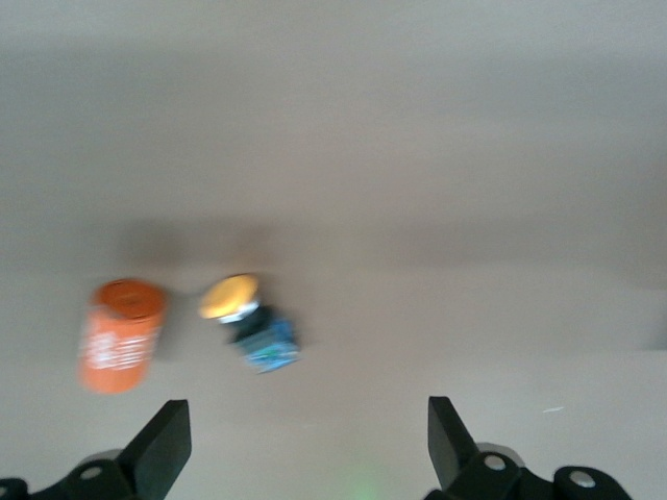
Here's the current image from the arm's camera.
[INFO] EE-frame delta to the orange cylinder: Left: 0.138 metres / up: 0.009 metres / forward: 0.119 metres
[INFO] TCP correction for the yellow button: Left: 0.067 metres / up: 0.022 metres
